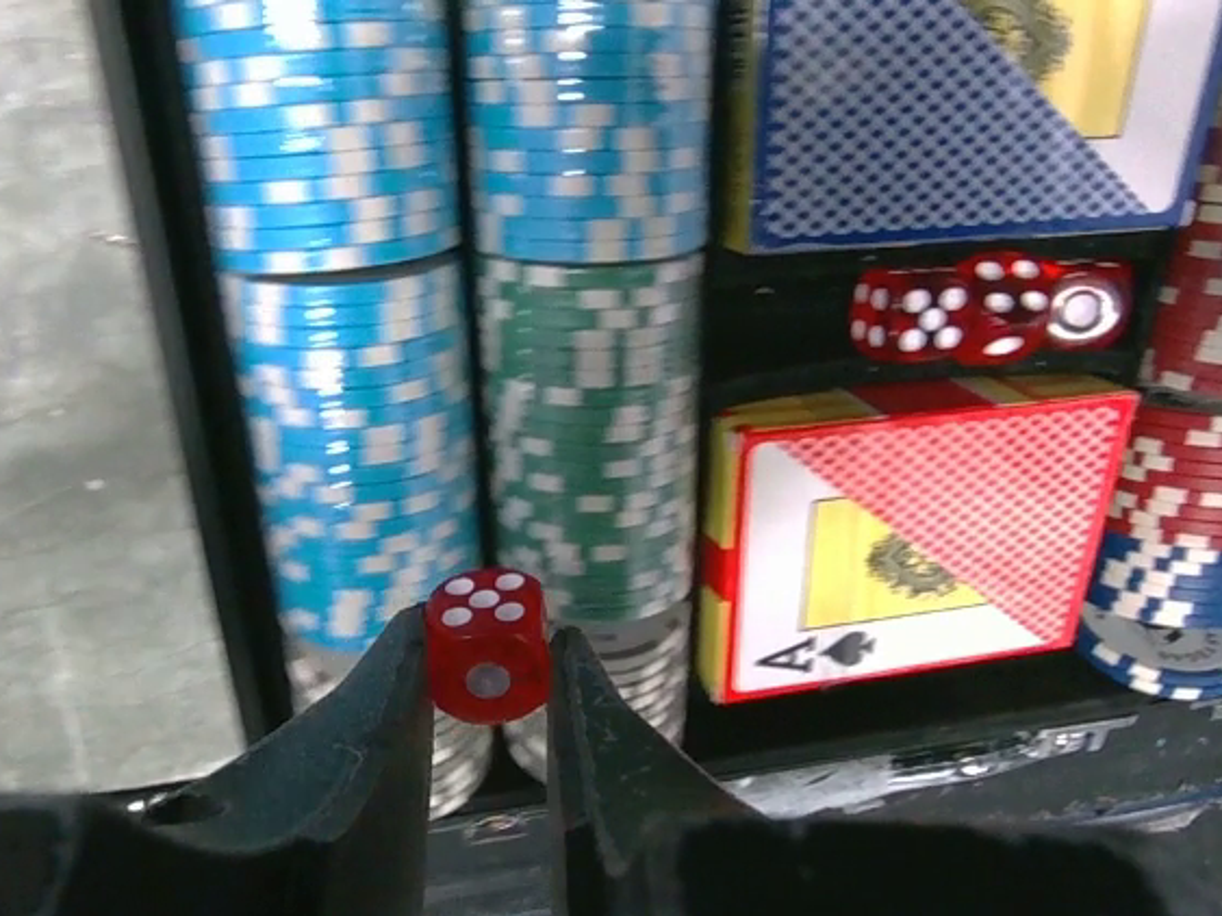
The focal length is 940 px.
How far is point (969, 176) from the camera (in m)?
0.169
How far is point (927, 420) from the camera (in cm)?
18.9
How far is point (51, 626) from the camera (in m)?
0.209
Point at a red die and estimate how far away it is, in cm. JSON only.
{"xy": [485, 606], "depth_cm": 13.8}
